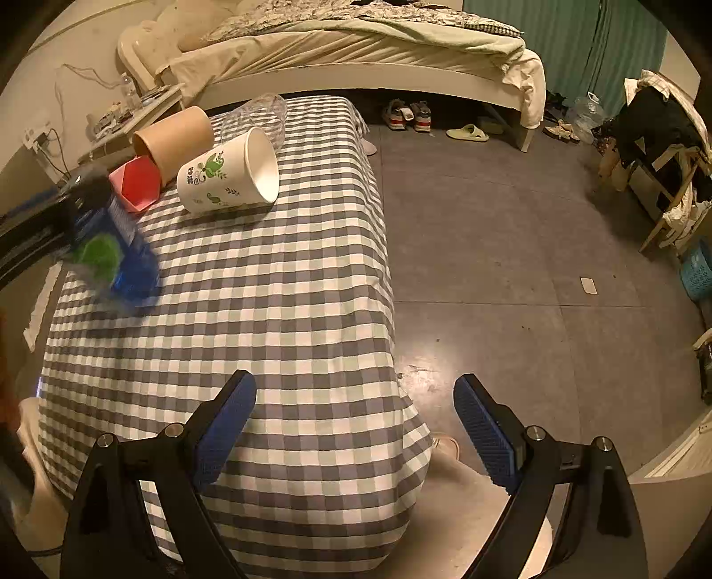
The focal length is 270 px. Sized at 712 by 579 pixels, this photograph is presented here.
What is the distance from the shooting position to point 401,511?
0.124m

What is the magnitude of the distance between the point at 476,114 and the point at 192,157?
1686 millimetres

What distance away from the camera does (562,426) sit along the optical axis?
0.569 metres

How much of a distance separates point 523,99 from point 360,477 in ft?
5.236

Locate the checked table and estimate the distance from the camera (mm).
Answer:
(285, 276), 196 mm

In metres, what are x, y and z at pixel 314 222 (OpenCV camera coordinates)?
(-0.034, -0.064, 0.221)

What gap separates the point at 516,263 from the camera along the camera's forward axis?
830mm

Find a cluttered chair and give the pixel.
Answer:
(658, 133)

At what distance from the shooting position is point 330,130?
0.300m

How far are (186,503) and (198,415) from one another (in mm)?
36

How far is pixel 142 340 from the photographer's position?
173 millimetres

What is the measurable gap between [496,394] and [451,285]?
1.137 ft

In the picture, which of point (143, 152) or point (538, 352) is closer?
point (143, 152)

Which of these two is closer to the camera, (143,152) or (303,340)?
(303,340)

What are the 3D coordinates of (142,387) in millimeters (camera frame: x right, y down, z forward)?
(-164, 68, 156)

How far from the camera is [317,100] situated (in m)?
0.357

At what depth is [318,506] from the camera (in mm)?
123

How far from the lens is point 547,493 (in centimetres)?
4.2

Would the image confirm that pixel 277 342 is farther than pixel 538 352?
No
